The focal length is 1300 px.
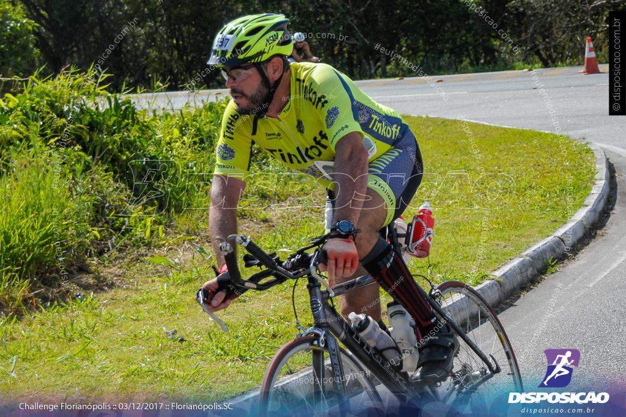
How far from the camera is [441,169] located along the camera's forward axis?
57.5ft

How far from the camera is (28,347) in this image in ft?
29.1

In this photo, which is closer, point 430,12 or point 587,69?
point 587,69

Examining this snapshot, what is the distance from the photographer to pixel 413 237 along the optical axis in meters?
6.94

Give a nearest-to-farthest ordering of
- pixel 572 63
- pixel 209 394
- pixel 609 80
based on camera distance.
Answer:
1. pixel 209 394
2. pixel 609 80
3. pixel 572 63

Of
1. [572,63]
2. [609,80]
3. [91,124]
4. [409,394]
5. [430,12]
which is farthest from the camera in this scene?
[430,12]

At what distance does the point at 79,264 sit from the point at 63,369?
365 centimetres

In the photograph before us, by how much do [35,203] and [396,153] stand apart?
5.26 meters

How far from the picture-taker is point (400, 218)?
7453mm

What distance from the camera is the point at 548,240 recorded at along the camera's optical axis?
40.8ft

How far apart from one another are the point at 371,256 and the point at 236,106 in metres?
1.04

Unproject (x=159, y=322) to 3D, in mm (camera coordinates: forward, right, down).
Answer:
(9953, -1174, 877)

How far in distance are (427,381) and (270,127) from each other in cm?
160

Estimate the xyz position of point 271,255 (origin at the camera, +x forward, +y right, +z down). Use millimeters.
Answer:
(5352, -173, 194)

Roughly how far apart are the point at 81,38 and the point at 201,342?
1696 inches

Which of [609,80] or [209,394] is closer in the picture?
[209,394]

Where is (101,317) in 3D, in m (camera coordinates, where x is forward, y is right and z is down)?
(10.09, -1.64, 0.85)

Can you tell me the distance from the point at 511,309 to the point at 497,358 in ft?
9.74

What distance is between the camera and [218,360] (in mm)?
8492

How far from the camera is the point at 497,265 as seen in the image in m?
11.5

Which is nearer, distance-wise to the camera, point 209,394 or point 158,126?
point 209,394

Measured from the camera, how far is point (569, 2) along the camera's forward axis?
37000 mm

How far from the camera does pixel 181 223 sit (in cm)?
1381
